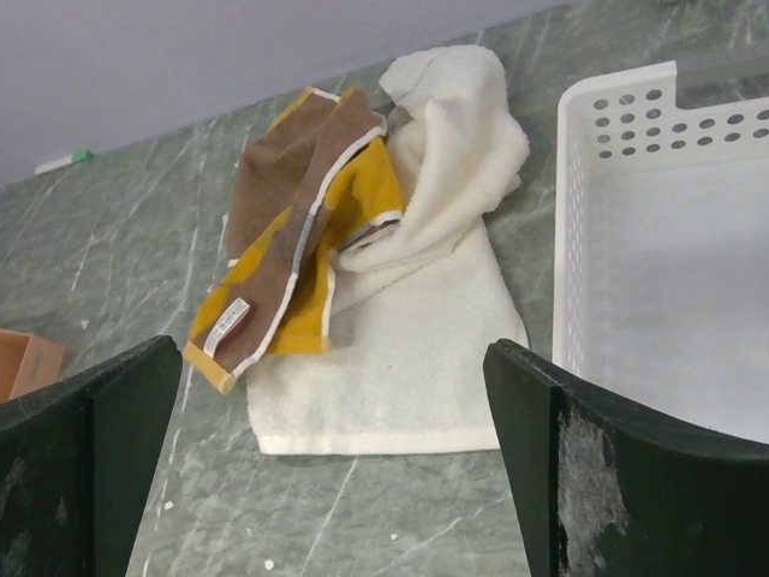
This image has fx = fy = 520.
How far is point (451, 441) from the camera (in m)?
0.348
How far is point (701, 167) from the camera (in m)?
0.352
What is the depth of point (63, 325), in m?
0.607
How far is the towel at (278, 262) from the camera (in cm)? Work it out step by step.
Real span ≈ 25.2 cm
Edges: (212, 384), (367, 101)
Apparent span = √((367 − 212)² + (384 − 101)²) = 323 px
Distance from the camera = focal length × real span / apparent span = 520 × 25.2 / 323 = 40.6 cm
